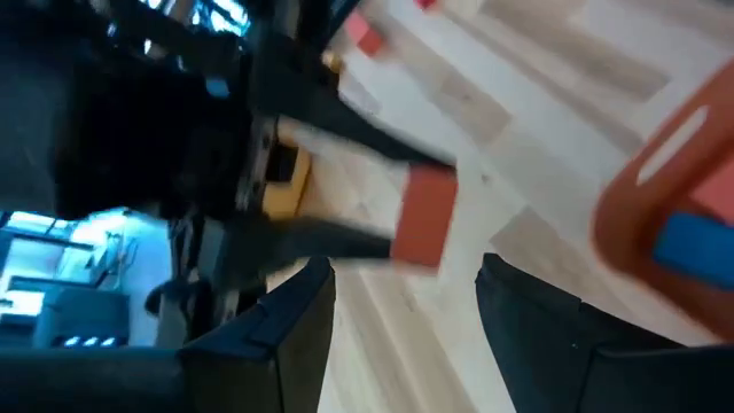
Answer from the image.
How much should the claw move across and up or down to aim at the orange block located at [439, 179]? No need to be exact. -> right: 1cm; up: 2cm
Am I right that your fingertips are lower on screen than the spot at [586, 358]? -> no
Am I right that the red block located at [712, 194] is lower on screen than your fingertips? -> no
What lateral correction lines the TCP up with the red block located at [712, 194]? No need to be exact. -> right: 18cm
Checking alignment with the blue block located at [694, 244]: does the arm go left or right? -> right
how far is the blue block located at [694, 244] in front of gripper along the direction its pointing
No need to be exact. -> 9cm
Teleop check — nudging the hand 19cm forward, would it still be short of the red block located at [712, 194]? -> no
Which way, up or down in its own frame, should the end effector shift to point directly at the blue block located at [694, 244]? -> down
